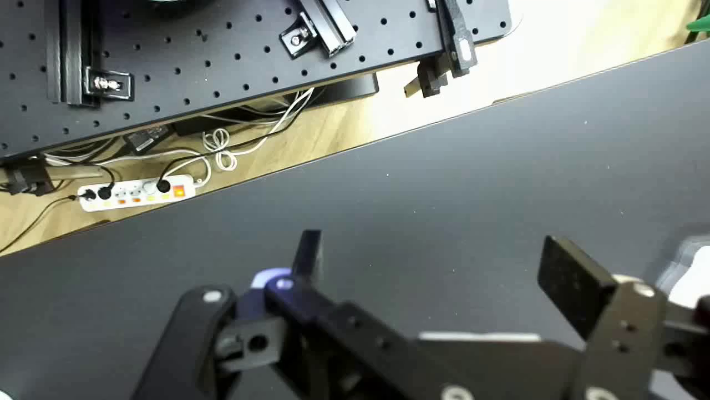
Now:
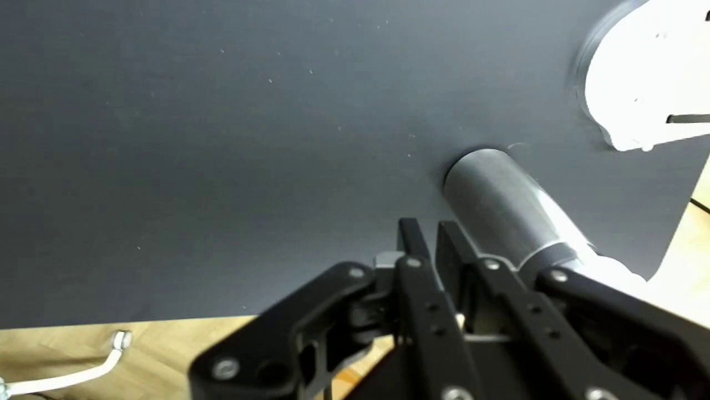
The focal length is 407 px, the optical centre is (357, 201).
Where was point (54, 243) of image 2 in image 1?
out of view
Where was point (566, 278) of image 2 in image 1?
on the gripper
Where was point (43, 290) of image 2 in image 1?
out of view
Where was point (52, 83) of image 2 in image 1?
out of view
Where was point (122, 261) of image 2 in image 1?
out of view
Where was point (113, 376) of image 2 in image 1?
out of view
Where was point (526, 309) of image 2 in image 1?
on the gripper
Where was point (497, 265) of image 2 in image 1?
on the gripper
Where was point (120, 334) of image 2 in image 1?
out of view
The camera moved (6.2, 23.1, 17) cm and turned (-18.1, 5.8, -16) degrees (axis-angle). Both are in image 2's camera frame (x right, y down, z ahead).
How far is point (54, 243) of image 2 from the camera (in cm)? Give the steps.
Same point in image 1: out of view, so can't triangulate
Estimated depth ≈ 50.3 cm
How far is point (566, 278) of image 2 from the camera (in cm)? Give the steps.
Same point in image 1: it moves with the camera, so can't triangulate
Estimated depth ≈ 11.9 cm
